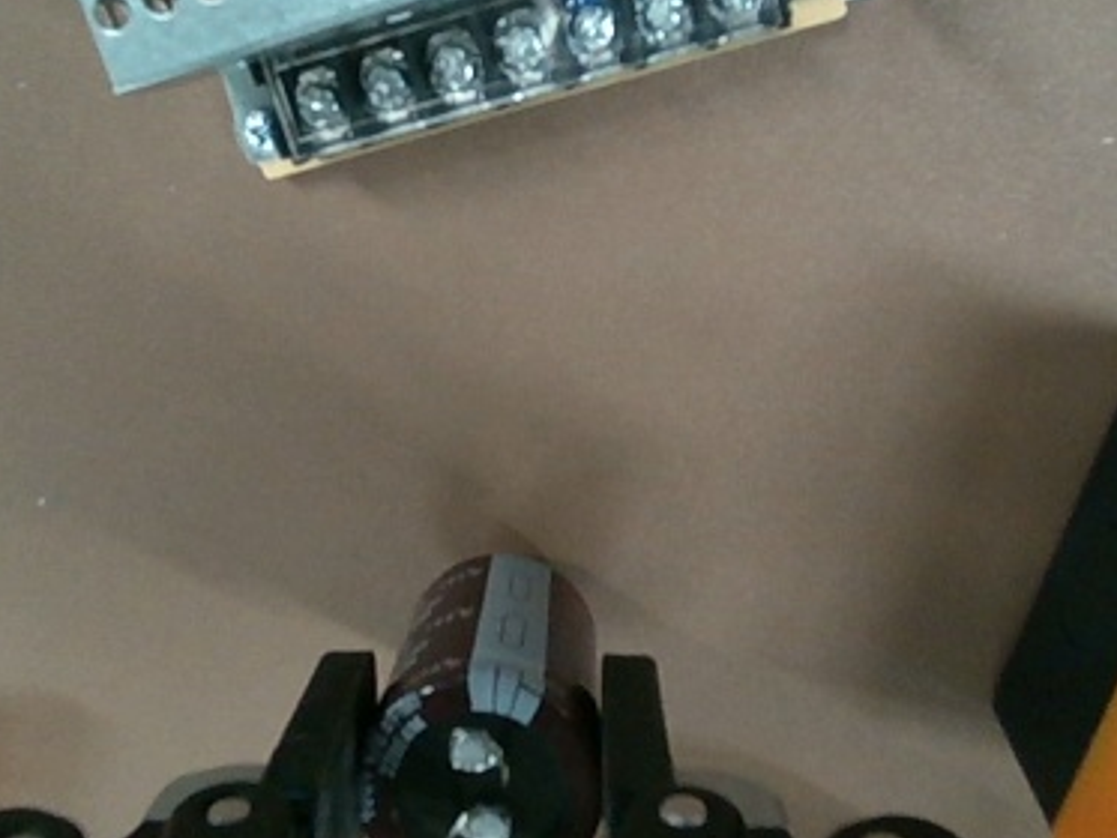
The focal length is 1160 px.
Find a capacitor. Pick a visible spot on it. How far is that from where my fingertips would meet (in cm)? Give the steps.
Where the fingertips would meet: at (484, 765), depth ≈ 16.4 cm
Capacitor: at (483, 740), depth ≈ 13.6 cm
Ahead = object depth - fingertip depth = 13.6 - 16.4 = -2.8 cm
Right of the fingertips ≈ 0.2 cm
Down from the fingertips ≈ -1.4 cm
Straight-line distance = √(ahead² + right² + down²) = √((-2.8)² + 0.2² + (-1.4)²) = 3.1 cm
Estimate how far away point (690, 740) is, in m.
0.196
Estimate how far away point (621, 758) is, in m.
0.133
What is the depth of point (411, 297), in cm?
17.6
